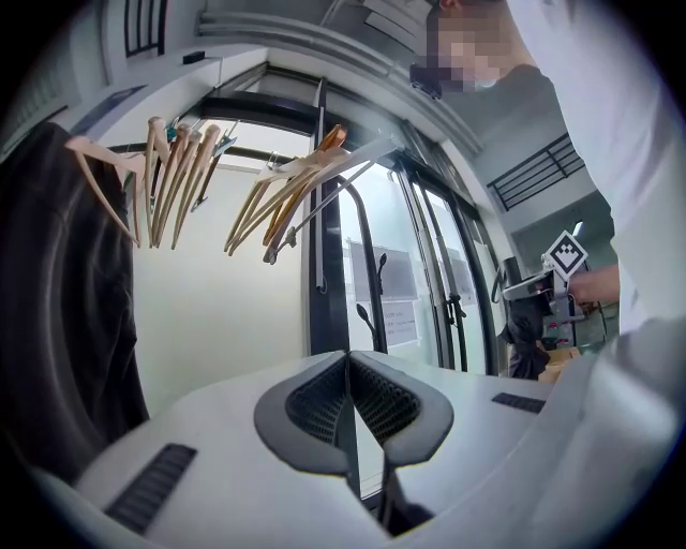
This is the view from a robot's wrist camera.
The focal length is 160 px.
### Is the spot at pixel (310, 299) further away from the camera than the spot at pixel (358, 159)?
Yes

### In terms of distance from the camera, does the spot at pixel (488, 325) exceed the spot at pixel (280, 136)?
Yes

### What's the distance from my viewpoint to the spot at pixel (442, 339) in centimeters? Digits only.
83.7

